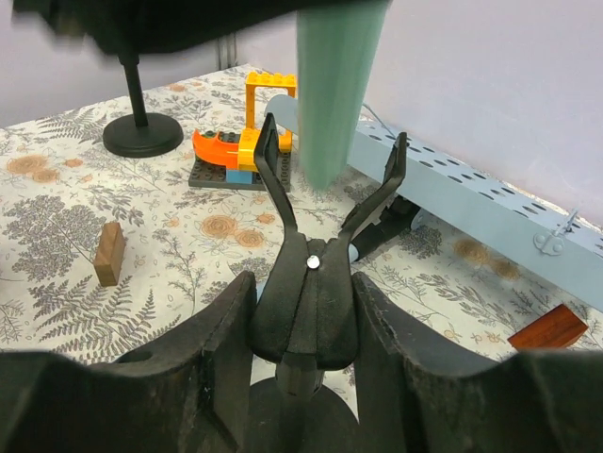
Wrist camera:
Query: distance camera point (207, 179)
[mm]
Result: The depth is 514 mm.
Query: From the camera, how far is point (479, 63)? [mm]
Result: The camera is 545 mm from point (479, 63).
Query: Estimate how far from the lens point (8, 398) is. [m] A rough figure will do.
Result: Maybe 0.03 m.
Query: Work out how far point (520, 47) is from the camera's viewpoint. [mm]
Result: Point (520, 47) sits about 503 mm away.
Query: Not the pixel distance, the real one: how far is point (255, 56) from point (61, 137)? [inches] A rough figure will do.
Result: About 17 in, straight-line.
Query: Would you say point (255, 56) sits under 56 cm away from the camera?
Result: No
